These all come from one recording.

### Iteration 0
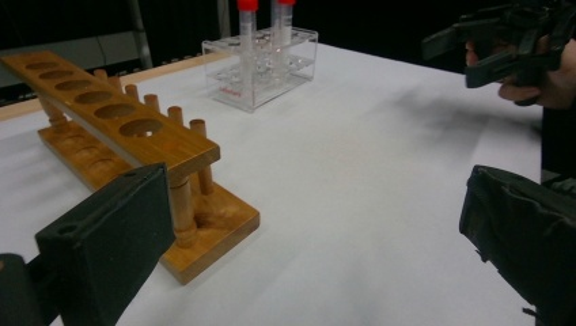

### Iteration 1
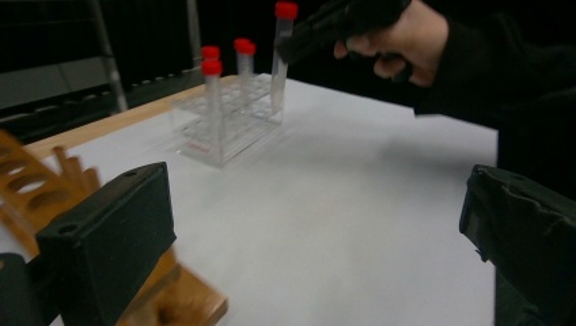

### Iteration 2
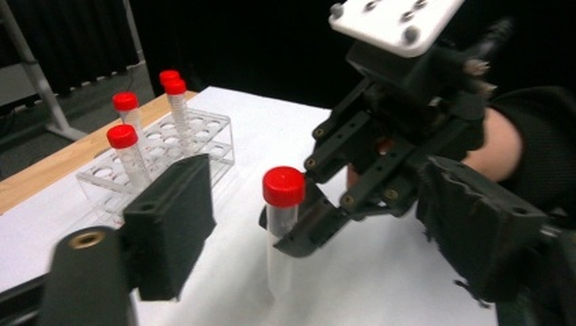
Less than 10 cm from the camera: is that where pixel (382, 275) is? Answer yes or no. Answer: no
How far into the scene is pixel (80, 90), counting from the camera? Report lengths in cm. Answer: 207.7
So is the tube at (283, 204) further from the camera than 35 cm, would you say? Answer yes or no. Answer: no
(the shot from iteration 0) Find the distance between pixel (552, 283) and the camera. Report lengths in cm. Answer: 6.0
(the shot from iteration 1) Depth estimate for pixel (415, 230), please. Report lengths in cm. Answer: 29.9
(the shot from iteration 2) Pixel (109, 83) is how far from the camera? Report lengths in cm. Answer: 217.2
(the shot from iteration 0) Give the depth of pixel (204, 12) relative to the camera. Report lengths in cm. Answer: 242.3
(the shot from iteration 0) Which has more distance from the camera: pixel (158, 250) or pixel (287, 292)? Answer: pixel (287, 292)
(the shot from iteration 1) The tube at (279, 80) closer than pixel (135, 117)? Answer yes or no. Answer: yes
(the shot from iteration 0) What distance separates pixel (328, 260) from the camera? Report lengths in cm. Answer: 19.9
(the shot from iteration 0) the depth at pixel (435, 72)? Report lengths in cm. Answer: 53.9
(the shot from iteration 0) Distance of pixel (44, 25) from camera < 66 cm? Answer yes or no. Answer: no
